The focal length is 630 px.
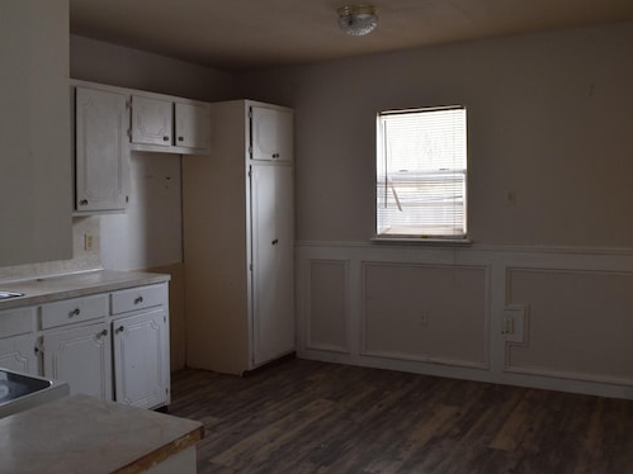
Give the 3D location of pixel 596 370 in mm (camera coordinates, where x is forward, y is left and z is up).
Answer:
(4318, -1871, -894)

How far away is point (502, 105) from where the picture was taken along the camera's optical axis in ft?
14.8

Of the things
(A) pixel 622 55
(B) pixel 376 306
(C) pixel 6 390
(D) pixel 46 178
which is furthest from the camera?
(B) pixel 376 306

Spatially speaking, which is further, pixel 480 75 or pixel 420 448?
pixel 480 75

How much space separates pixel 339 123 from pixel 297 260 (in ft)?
3.93

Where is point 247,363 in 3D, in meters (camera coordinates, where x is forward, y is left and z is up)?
(4.73, 0.52, -0.96)

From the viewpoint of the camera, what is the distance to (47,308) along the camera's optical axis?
3117 millimetres

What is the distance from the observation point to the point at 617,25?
13.6ft

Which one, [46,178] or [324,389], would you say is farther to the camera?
[324,389]

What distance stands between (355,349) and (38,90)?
4271mm

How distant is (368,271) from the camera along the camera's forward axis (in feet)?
16.5

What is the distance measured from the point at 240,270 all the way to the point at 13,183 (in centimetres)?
367

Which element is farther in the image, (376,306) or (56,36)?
(376,306)

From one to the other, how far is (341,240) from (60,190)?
4053 millimetres

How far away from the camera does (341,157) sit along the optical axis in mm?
5079

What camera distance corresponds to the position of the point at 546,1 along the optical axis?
11.8 ft

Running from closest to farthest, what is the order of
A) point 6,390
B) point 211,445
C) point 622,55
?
point 6,390 → point 211,445 → point 622,55

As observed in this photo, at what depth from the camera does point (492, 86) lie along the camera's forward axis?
4.52 meters

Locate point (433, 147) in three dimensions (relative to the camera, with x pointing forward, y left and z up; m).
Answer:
(4.77, -0.88, 0.68)

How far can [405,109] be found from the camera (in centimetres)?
481

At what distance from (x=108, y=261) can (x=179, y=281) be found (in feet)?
2.43

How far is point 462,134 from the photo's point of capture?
4.66 m

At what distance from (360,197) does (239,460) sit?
2.43m
